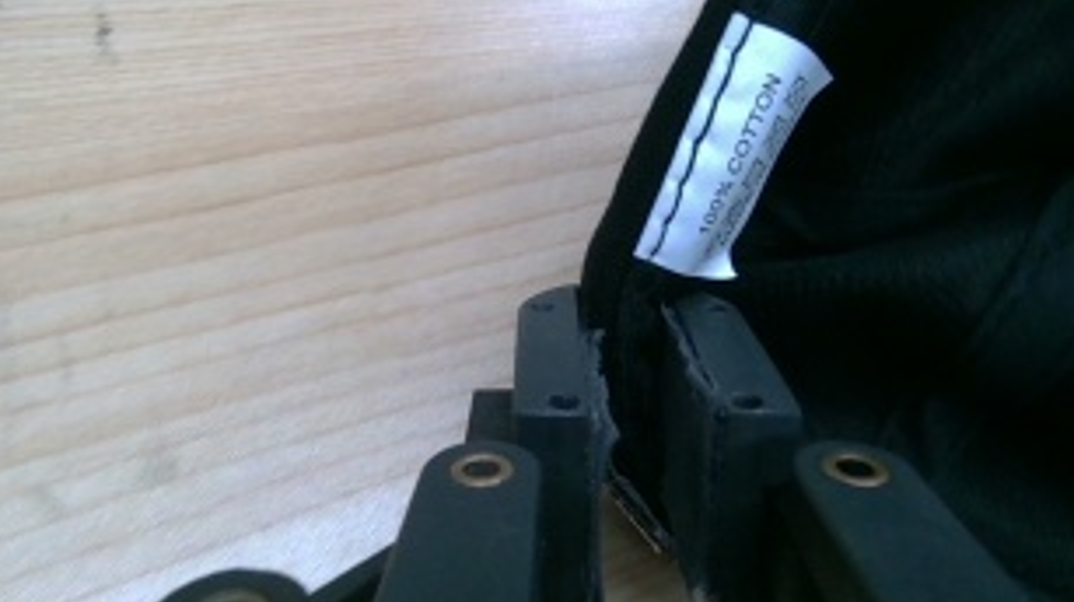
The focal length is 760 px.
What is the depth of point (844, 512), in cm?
6.4
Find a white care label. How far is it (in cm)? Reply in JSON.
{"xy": [732, 148], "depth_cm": 8.7}
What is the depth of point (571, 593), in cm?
8.1
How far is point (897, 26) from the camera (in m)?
0.095
